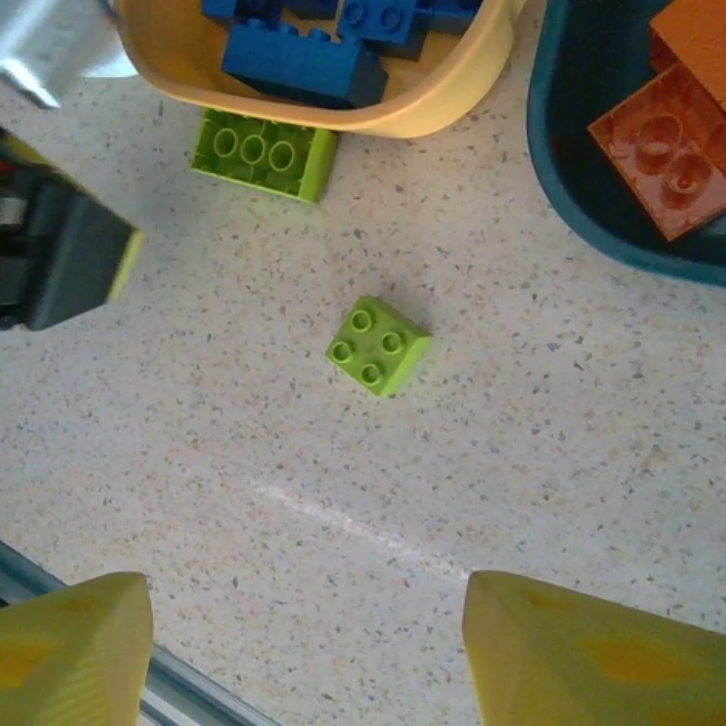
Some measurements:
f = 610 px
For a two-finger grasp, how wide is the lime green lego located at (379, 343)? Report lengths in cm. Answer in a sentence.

The real width of the lime green lego located at (379, 343) is roughly 3.3 centimetres.

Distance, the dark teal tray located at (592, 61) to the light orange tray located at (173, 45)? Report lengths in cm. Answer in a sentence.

A straight line from the dark teal tray located at (592, 61) to the light orange tray located at (173, 45) would be 16.6 centimetres long.

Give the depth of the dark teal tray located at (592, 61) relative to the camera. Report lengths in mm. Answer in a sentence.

Along the camera's viewing axis, the dark teal tray located at (592, 61) is 199 millimetres out.

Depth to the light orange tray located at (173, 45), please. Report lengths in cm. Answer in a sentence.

Relative to the camera, the light orange tray located at (173, 45) sits at a depth of 25.8 centimetres.

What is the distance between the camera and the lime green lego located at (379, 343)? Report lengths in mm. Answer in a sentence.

From where the picture was taken, the lime green lego located at (379, 343) is about 251 millimetres away.

